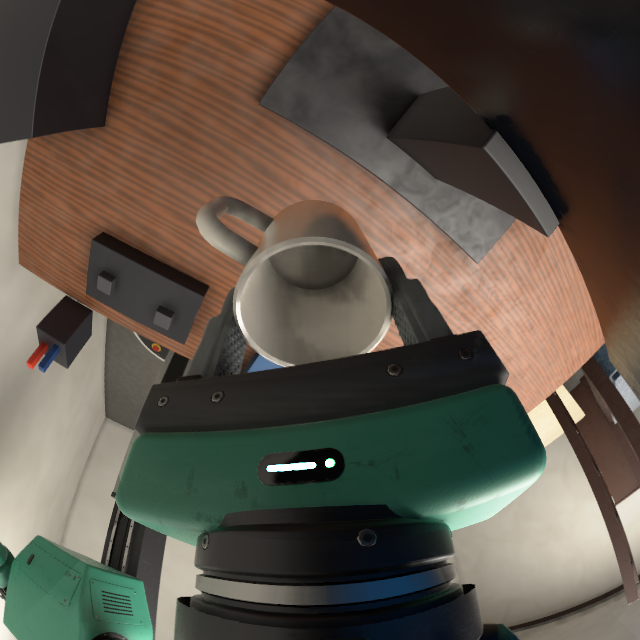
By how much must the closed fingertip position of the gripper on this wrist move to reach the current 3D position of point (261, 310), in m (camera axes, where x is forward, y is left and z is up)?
(-0.003, 0.030, -0.015)

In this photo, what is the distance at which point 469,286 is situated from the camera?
45.6 centimetres

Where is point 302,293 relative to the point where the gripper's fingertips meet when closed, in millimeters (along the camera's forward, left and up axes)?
(44, 9, -1)

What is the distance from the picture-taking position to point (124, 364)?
157.3 cm

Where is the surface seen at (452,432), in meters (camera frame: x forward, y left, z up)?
(0.053, -0.029, -0.024)

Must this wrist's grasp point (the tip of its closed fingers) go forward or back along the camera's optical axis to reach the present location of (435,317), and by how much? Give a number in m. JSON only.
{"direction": "back", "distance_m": 0.060}

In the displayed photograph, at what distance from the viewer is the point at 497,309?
1.608 ft

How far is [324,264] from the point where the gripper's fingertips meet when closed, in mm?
43

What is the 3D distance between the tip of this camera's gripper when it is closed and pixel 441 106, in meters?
0.208

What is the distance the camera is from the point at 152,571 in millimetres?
415

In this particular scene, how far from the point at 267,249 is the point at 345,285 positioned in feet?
0.324

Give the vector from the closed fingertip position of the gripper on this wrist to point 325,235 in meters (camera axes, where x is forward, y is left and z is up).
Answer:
(-0.053, -0.006, 0.014)

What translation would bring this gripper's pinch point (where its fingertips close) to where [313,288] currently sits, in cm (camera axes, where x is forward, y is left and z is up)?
(5.0, 0.1, 0.4)

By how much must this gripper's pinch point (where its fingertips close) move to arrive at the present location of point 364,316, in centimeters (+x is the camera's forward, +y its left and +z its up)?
(-0.4, -3.0, -1.8)

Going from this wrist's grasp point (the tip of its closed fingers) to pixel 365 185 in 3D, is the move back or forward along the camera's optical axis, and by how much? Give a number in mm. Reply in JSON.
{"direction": "forward", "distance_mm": 190}

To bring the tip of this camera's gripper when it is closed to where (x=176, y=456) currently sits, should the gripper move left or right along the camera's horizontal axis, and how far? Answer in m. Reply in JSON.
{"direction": "left", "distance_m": 0.033}

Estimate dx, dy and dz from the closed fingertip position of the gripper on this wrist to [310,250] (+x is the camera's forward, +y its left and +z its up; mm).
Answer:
(31, 3, 29)

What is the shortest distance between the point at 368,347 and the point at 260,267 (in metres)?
0.083

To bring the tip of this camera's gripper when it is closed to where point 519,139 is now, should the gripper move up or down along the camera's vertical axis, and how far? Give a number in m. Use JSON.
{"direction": "up", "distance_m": 0.074}

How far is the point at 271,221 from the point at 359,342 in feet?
0.298
